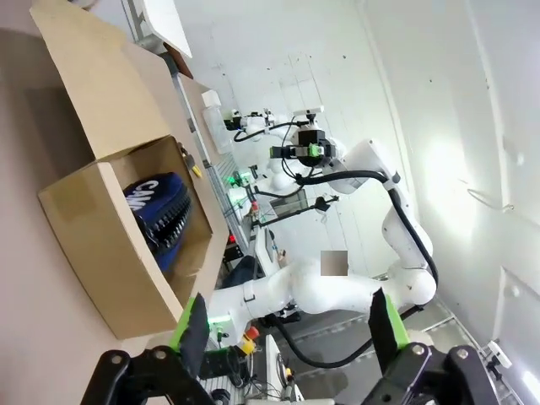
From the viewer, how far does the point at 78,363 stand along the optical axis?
8.66 inches

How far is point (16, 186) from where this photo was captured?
21.3 centimetres

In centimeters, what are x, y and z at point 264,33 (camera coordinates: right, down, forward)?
(-6.1, -186.7, 292.9)

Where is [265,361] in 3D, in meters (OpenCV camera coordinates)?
(-0.018, 0.582, 1.056)

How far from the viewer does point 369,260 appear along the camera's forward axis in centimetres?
393.4

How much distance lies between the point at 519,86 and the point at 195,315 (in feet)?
6.923

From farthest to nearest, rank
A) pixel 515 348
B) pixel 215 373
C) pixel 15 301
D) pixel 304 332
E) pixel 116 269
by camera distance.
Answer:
pixel 304 332, pixel 515 348, pixel 215 373, pixel 116 269, pixel 15 301

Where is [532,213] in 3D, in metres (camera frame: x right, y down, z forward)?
(1.781, 0.039, 1.528)

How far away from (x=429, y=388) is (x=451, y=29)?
246.8 cm

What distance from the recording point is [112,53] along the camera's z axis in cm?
35.1

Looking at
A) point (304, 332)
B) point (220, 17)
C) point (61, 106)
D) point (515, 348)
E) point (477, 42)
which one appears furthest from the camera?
point (304, 332)

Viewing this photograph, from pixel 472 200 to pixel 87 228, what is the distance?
278.3cm

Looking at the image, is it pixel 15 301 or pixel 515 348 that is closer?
pixel 15 301

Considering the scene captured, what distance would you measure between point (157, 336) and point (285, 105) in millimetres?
3154

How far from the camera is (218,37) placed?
2924 millimetres

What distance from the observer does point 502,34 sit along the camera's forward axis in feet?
4.102

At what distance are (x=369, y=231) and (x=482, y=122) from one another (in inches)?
86.12

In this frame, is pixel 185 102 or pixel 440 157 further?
pixel 440 157

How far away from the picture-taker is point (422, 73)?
7.761ft

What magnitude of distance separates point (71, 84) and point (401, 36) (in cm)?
301.3

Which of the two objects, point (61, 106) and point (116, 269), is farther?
point (61, 106)

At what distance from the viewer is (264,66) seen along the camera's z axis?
10.076 ft

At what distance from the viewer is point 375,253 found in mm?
3899
